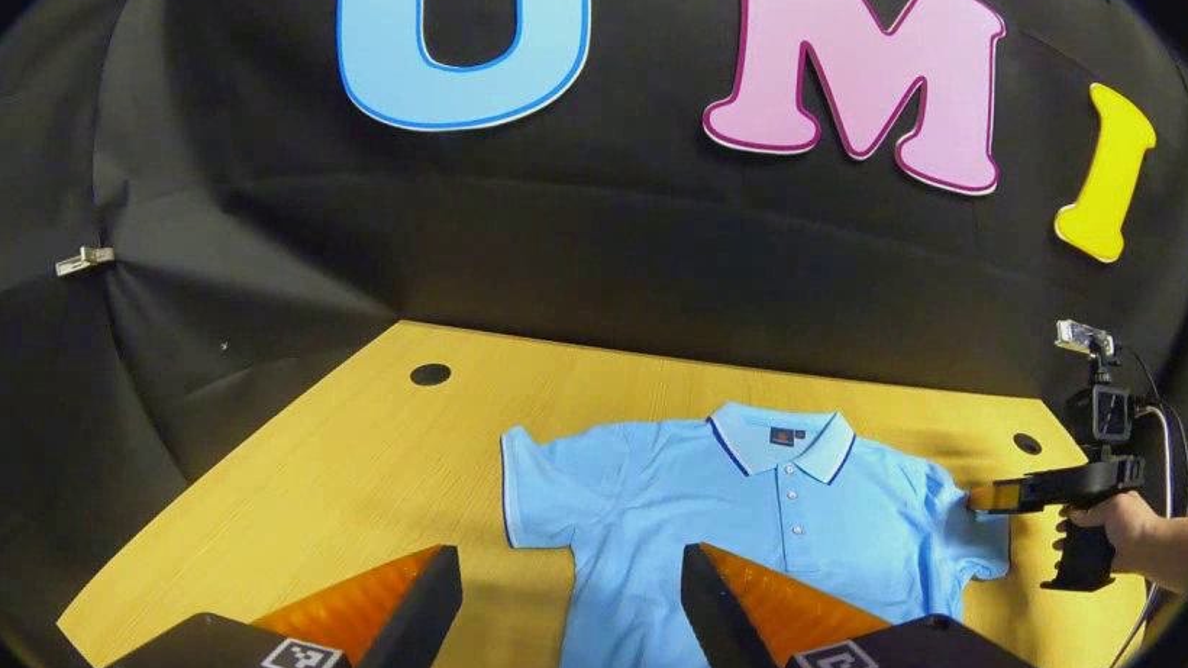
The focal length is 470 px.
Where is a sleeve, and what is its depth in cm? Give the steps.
Location: (561, 476)
Edges: (502, 486), (619, 486)
Size in pixels = 619 − 502 = 117 px
True size ≈ 10.7 cm
Distance from the camera = focal length × true size / size in pixels = 470 × 10.7 / 117 = 43.0 cm
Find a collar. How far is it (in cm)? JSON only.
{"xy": [819, 461], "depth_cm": 44.1}
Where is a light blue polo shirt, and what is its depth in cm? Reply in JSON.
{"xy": [761, 483], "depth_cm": 42.5}
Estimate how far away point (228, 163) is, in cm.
46.4
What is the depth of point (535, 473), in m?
0.417
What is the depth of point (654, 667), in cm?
22.6
